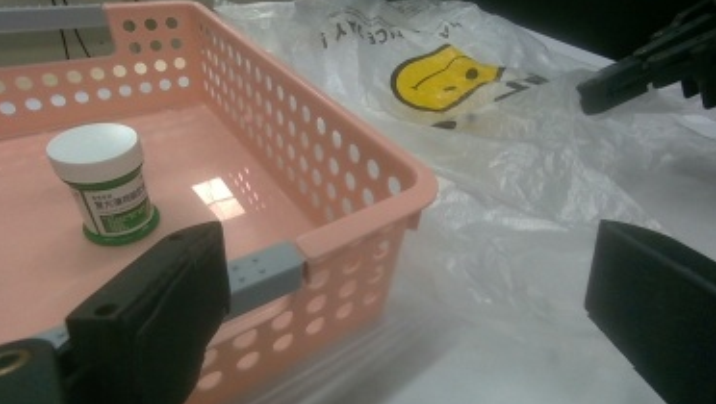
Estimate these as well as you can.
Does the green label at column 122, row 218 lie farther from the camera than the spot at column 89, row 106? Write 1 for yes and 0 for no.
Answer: 0
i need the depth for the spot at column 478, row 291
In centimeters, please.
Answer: ~22.8 cm
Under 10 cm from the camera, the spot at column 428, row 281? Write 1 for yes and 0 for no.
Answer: 0
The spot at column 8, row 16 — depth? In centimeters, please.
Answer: ~27.7 cm
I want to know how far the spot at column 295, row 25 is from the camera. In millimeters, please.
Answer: ~371 mm
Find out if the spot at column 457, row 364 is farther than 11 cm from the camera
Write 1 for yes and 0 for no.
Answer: 1
